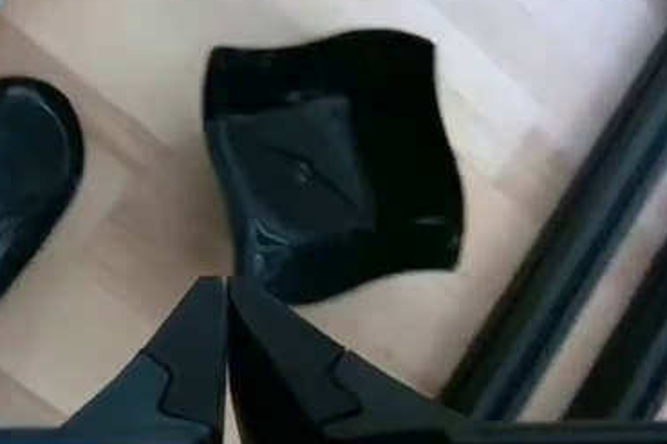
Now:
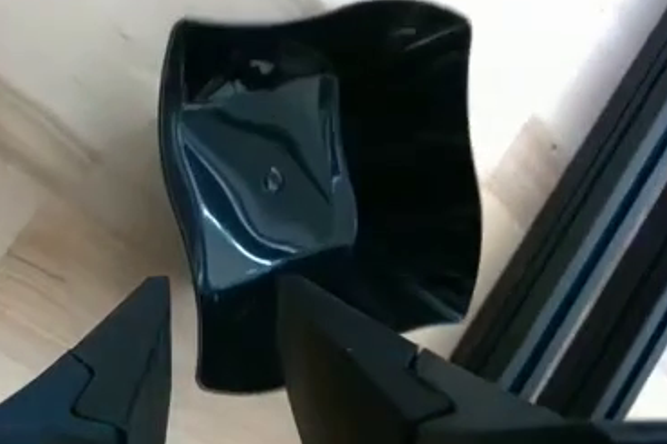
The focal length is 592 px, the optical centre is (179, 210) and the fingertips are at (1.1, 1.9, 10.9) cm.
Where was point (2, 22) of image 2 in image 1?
[106, 62]
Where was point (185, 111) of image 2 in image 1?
[230, 120]
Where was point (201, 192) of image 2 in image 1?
[243, 183]
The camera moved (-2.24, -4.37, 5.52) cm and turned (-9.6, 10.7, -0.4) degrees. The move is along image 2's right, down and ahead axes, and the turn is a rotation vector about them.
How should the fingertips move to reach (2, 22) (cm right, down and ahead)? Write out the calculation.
Match in image 1: (106, 62)
Lens distortion: small
Without the rotation = (106, 62) rotated by (9.6, -10.7, 0.4) degrees = (-17, -60)
Shift in y = -60 - 22 = -82 px
Pixels from centre = -60 - 210 = -270 px
Depth = (focal length · move down - pixels from centre · move ahead) / shift = (592 · (-4.37) - (-270) · 5.52) / (-82) = (-2587.04 - (-1490.4)) / (-82) = -1096.64 / (-82) = 13.4 cm
Right of the camera = (x - centre x) · depth / focal length = (2 - 179) · 13.4 / 592 = -4.0 cm
Down from the camera = (y - centre y) · depth / focal length = (22 - 210) · 13.4 / 592 = -4.3 cm
From the fingertips = (right, down, depth) - fingertips = (-4.0, -4.3, 13.4) - (1.1, 1.9, 10.9) = (-5.1, -6.2, 2.5) cm
Between the fingers? no
